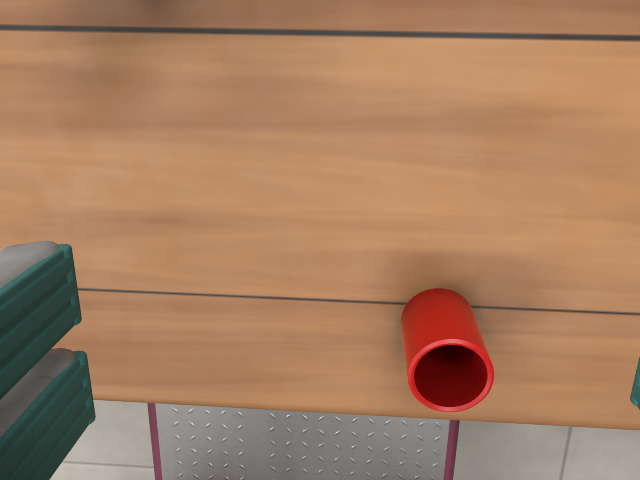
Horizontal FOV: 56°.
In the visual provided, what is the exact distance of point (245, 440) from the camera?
40.76 inches

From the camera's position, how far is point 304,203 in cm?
31.2

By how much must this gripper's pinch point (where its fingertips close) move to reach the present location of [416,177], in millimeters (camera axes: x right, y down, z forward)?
(42, -55, 173)

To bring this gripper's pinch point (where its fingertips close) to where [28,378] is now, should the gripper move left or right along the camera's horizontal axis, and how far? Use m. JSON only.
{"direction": "left", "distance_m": 0.068}

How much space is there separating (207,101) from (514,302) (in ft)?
0.63

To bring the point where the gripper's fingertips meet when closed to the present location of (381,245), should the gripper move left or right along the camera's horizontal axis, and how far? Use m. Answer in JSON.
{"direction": "right", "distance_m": 0.025}

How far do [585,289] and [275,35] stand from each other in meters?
0.21

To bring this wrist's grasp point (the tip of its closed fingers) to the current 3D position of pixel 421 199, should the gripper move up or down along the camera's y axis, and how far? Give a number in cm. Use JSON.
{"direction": "up", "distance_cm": 4.4}

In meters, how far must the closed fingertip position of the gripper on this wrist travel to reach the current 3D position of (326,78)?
0.19

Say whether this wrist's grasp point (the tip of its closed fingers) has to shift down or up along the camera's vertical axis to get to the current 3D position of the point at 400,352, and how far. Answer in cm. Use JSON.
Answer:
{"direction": "down", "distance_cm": 4.0}

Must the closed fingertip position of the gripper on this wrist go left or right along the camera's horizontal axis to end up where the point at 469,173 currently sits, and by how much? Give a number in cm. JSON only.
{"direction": "right", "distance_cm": 6.8}

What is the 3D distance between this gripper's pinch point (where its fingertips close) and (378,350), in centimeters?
21.4

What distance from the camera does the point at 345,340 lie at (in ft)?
1.11

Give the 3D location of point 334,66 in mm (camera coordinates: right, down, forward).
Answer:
(7, -84, 287)

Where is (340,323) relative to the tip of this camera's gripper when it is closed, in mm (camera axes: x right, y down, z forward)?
(4, 23, 205)

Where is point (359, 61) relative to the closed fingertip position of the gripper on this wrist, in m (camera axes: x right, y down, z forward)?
(0.012, -0.109, 0.155)

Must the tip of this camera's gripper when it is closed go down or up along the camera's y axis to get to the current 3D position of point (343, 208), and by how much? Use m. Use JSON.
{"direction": "up", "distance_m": 0.040}

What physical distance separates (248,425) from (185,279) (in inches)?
29.67

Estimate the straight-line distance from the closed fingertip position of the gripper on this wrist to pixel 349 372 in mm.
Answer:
222

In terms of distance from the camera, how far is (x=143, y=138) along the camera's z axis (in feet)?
1.00
